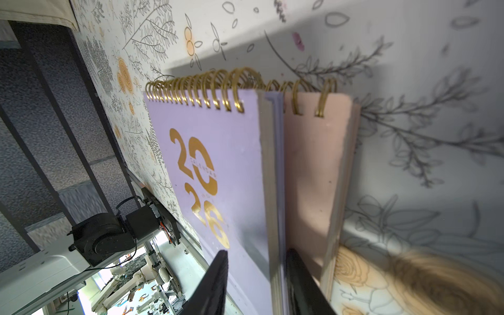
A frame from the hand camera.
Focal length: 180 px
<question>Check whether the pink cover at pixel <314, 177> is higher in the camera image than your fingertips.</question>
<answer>Yes.</answer>
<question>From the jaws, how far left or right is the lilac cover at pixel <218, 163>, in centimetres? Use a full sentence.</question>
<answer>For the fingers to line up with the lilac cover at pixel <218, 163>, the hand should shift 1.9 cm left.</answer>
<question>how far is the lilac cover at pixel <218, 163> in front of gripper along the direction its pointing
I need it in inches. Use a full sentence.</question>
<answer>Counting only the direction the gripper points, the lilac cover at pixel <218, 163> is ahead of the jaw tips by 0.7 in.</answer>
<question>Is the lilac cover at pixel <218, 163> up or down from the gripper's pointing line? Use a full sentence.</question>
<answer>To aim directly at the lilac cover at pixel <218, 163>, the end effector must shift, in its own frame, up.</answer>
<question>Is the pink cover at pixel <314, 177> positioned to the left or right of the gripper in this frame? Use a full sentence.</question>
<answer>With the gripper as reference, the pink cover at pixel <314, 177> sits to the right.</answer>
